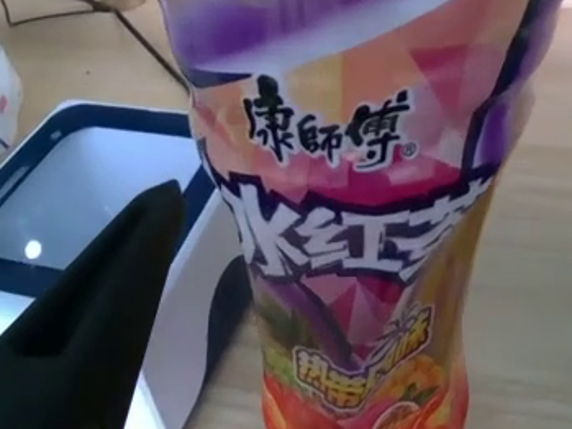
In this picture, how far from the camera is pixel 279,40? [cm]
About 6.2 centimetres
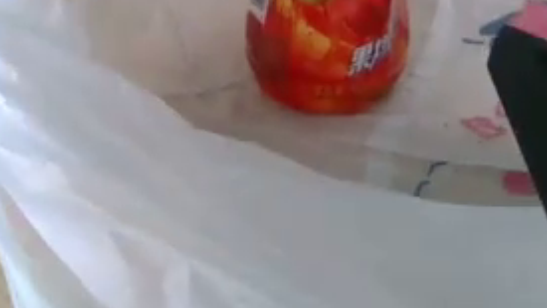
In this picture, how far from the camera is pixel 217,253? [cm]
About 14.0 centimetres
